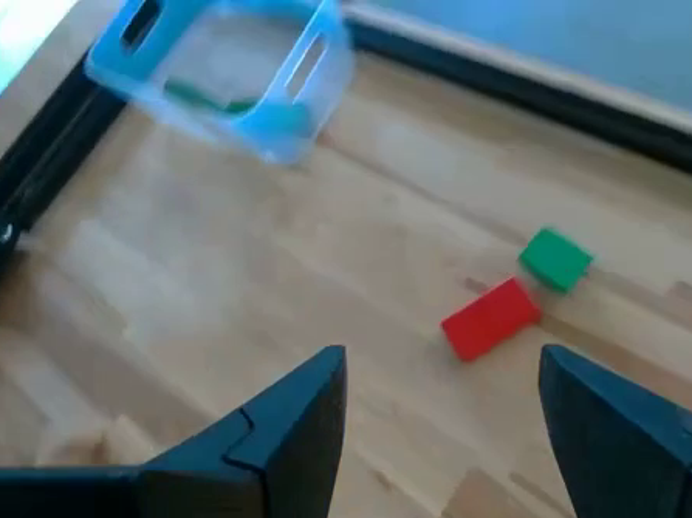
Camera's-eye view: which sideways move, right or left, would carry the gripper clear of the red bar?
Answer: Left.
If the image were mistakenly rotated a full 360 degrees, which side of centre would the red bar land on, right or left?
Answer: Right.
